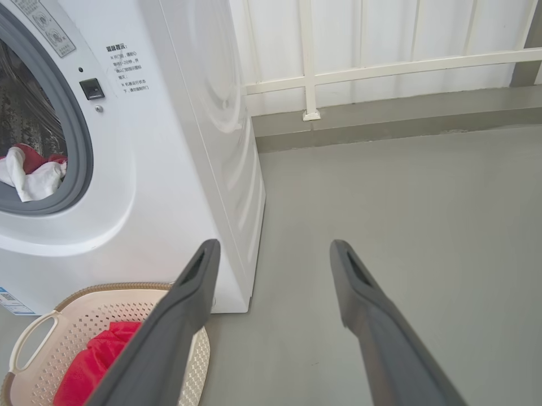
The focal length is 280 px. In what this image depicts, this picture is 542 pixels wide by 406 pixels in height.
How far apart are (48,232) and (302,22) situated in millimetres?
1060

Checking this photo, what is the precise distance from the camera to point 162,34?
1.000 ft

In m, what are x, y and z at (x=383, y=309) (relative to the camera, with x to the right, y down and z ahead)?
(0.031, 0.030, 0.075)

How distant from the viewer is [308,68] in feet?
3.809

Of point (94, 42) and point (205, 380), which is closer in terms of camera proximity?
point (94, 42)

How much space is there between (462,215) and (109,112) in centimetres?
82.1

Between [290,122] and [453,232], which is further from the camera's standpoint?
[290,122]

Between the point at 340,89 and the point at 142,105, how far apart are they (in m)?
1.204

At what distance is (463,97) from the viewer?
48.81 inches

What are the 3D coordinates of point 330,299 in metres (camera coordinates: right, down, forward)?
(0.127, 0.209, 0.587)

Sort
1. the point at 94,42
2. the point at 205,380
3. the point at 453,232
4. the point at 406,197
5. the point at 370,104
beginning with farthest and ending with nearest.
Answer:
the point at 370,104 > the point at 406,197 > the point at 453,232 > the point at 205,380 > the point at 94,42

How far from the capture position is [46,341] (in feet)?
1.483

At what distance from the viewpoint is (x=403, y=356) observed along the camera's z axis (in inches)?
2.44

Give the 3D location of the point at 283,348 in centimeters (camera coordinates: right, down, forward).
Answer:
(2.2, 28.1, 51.0)

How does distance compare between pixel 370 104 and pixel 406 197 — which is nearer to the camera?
pixel 406 197

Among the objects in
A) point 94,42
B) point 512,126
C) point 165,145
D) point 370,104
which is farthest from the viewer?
point 370,104

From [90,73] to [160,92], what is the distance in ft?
0.294

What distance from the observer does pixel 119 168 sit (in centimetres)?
38.7

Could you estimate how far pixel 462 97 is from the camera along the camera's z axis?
1.242 metres

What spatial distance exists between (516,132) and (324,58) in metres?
0.796

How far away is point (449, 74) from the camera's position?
1.286 meters

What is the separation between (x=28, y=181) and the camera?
0.453 meters

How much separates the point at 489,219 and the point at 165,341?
875 mm
